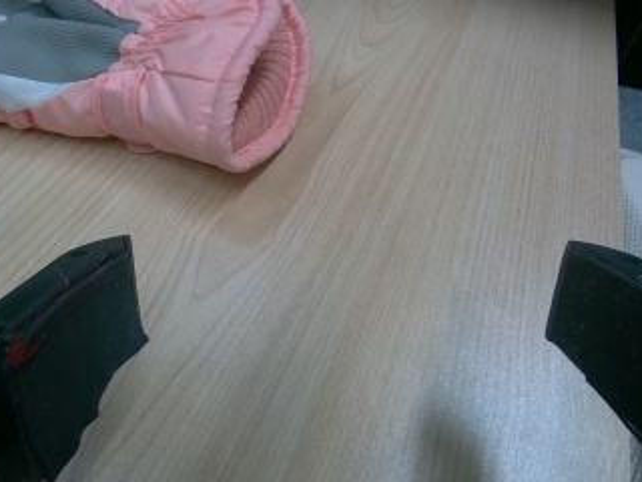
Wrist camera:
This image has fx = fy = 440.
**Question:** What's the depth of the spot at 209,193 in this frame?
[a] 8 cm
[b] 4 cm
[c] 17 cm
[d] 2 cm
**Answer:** c

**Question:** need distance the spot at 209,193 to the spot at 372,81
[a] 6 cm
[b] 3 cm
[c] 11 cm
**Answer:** c

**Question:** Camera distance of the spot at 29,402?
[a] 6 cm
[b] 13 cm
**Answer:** a

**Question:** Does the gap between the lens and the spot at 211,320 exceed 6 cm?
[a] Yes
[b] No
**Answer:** a

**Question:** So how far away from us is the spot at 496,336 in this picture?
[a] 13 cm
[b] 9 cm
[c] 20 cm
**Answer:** a

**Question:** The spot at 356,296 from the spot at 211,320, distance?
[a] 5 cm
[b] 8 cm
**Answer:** a

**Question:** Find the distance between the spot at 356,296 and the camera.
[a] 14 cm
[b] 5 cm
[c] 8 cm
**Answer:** a

